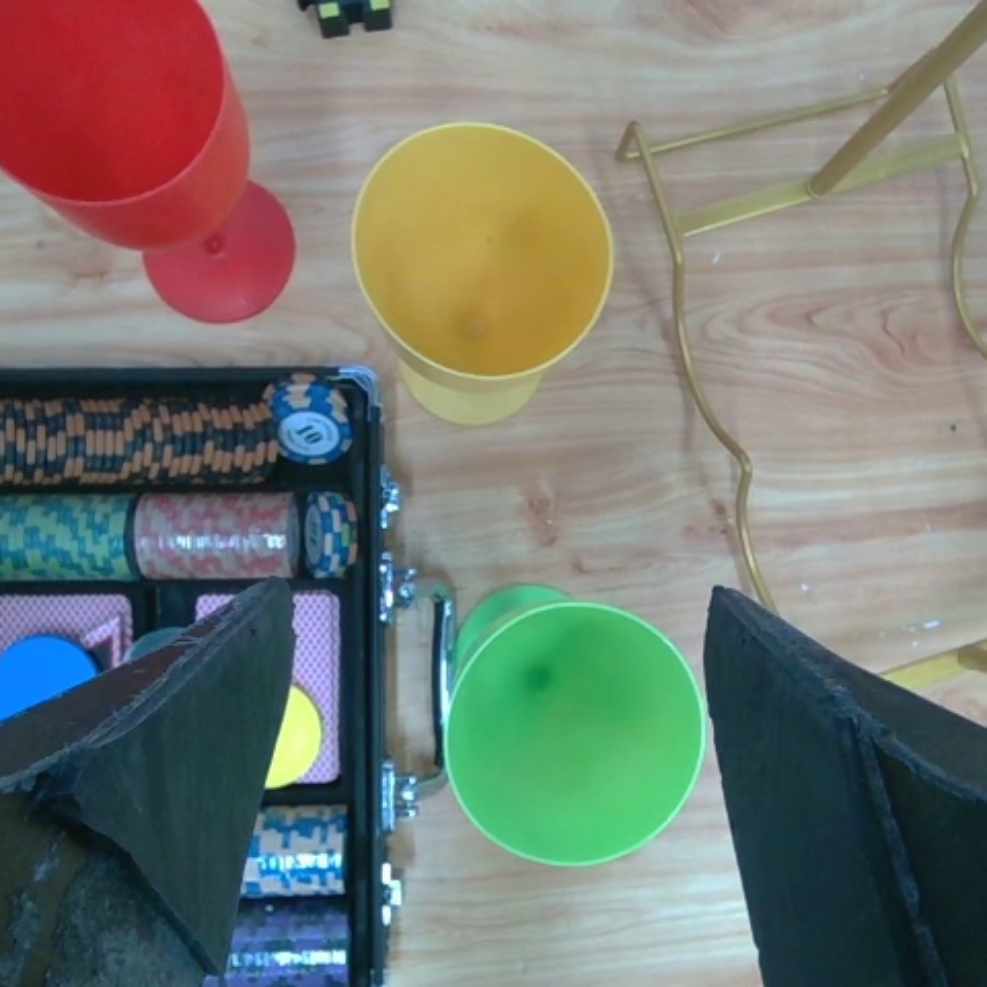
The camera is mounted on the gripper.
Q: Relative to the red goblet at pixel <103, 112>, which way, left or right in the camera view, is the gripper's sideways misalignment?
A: right
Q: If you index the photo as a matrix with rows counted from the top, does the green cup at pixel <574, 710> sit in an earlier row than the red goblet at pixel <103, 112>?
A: no
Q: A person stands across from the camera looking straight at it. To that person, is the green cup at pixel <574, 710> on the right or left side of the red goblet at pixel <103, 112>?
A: left
